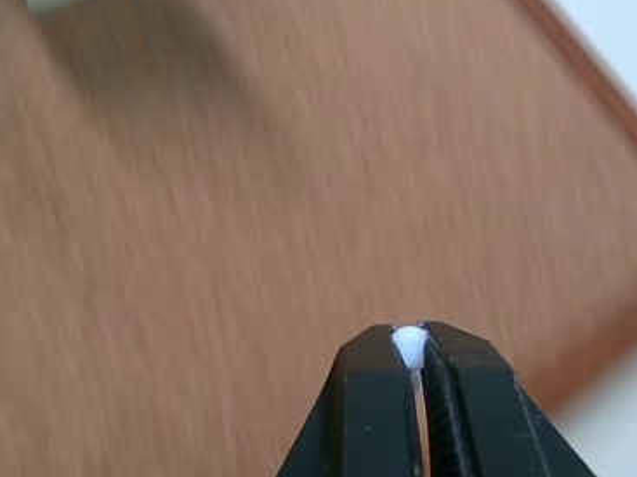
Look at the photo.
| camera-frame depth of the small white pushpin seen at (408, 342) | 3.6 inches |
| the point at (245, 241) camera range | 7.4 inches |
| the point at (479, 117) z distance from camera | 9.8 inches |
